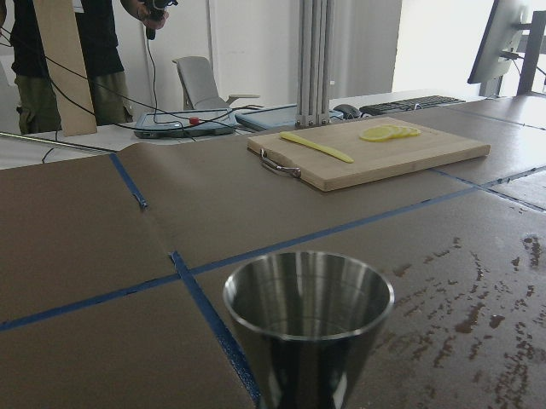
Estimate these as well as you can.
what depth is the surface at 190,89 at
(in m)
about 2.126 m
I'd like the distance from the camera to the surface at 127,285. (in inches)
about 13.2 in
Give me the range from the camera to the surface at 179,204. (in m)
about 0.480 m
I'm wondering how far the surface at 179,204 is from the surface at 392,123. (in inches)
about 19.1 in
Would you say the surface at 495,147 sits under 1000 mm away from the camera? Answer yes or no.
yes
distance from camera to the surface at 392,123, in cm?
about 77.8 cm
